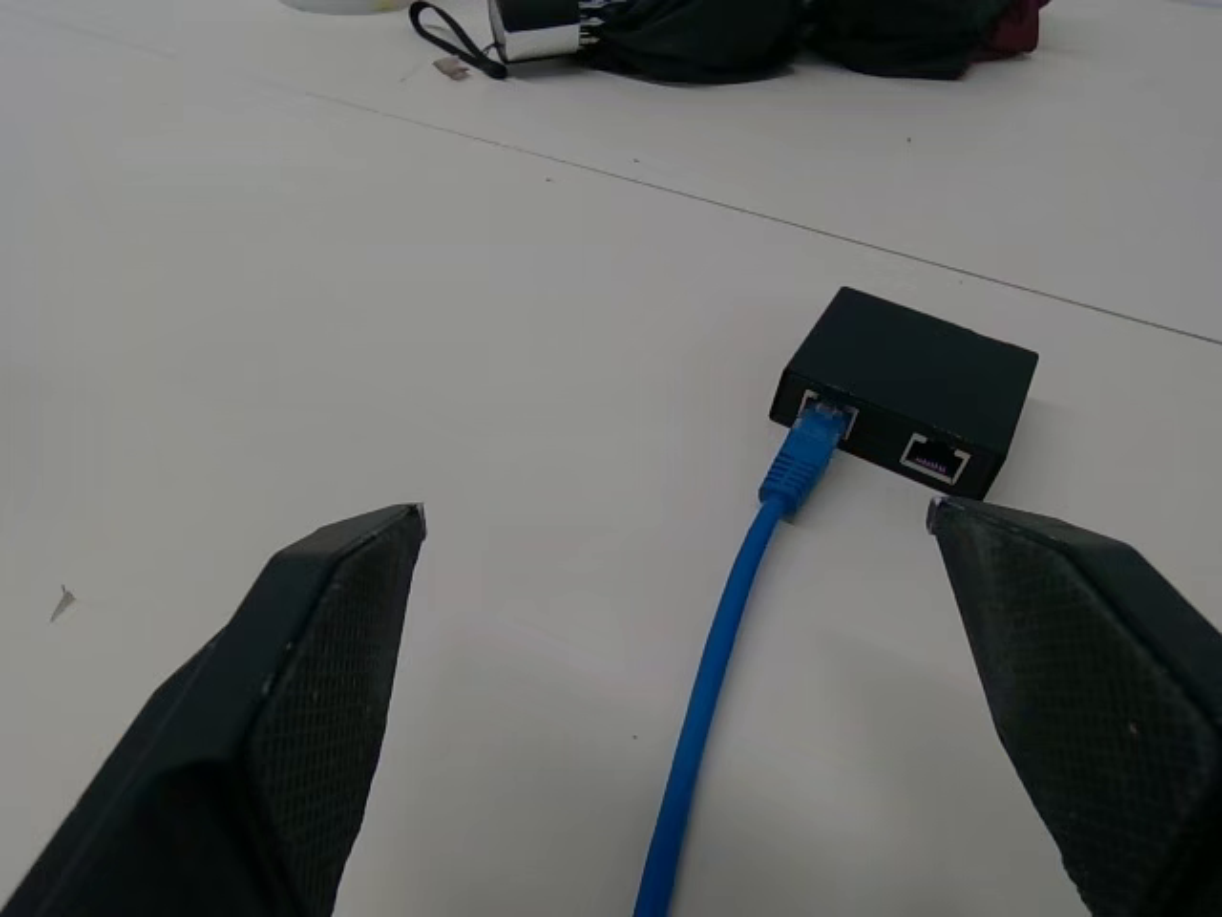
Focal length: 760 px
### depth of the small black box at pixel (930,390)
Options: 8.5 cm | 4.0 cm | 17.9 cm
17.9 cm

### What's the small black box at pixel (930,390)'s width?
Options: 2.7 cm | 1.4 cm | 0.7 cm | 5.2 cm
5.2 cm

